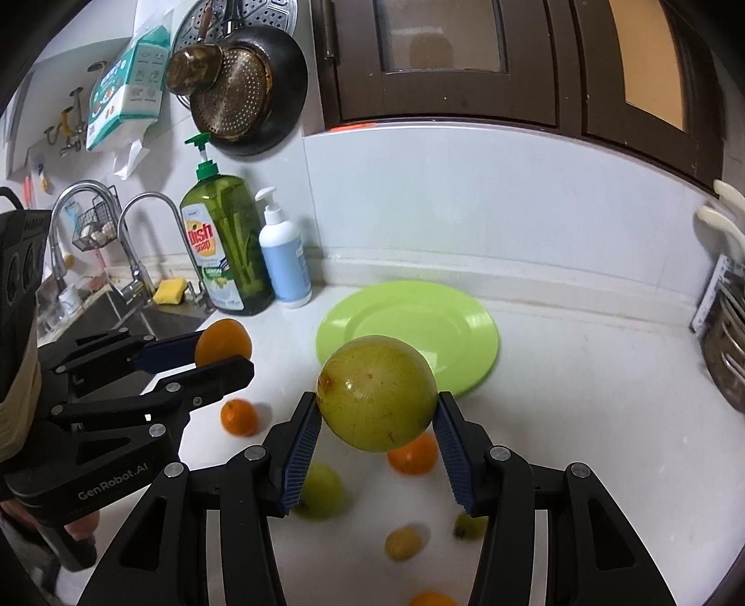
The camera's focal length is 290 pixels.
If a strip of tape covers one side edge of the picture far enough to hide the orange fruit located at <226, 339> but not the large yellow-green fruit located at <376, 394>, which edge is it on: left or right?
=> Left
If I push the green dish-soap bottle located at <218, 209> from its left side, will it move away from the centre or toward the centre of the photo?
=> Toward the centre
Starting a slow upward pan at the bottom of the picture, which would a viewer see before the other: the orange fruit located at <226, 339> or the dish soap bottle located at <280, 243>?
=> The orange fruit
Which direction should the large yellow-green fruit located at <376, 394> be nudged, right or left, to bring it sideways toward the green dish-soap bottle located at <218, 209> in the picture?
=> Left
